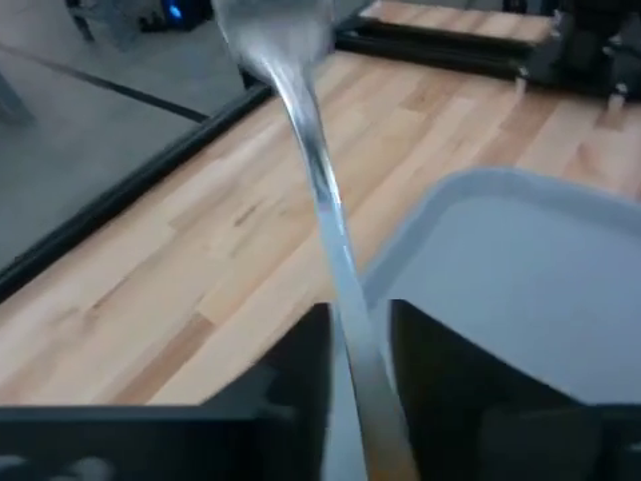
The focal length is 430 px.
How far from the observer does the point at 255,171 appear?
53.2 centimetres

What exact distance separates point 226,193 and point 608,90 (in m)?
0.458

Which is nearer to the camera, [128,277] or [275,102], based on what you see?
[128,277]

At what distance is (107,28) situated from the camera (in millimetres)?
3739

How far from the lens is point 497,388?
63mm

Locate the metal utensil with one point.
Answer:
(321, 187)

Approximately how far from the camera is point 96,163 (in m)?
2.343

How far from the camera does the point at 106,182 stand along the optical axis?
2206 millimetres

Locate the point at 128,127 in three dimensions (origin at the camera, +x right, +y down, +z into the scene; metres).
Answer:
(-1.133, -0.666, 2.545)

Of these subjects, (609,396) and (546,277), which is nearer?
(609,396)

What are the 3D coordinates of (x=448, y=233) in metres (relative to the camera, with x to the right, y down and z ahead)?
(0.121, -0.007, 0.414)

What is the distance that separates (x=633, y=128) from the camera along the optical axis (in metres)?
0.470

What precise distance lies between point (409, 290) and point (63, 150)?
2715 mm

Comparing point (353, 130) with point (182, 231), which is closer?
point (182, 231)

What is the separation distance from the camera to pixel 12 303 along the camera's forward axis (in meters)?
0.447

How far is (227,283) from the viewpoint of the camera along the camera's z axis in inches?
16.46

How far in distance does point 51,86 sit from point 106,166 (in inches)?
55.70

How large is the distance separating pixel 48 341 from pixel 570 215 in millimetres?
507
